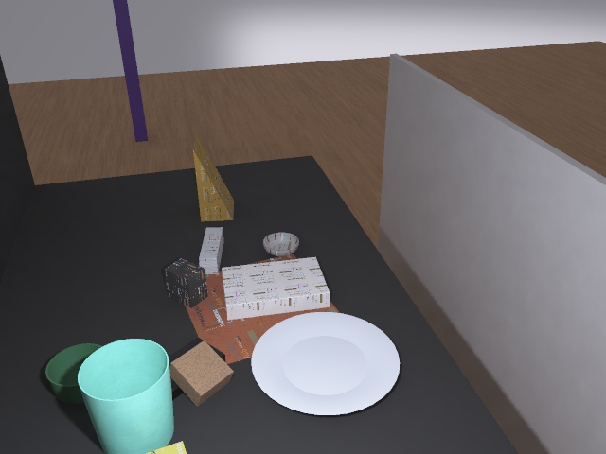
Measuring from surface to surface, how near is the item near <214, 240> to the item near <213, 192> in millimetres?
104 millimeters
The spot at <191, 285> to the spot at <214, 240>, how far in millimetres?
187 millimeters
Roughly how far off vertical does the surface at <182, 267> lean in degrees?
90°
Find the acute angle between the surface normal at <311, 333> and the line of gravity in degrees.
15°
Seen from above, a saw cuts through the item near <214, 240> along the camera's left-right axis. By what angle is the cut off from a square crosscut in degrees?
1°
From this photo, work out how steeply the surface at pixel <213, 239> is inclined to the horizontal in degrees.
0°
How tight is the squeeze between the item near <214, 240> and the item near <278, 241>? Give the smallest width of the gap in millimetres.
95 millimeters
